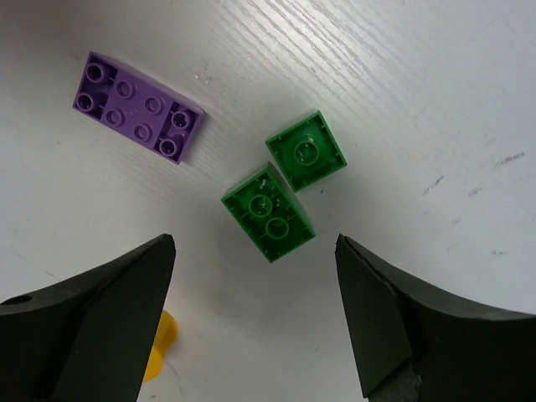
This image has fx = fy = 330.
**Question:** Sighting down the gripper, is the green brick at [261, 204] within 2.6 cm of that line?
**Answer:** Yes

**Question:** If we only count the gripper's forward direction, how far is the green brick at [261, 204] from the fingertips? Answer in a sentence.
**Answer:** Looking down the gripper's axis, the fingertips are behind the green brick at [261, 204] by 3.5 cm.

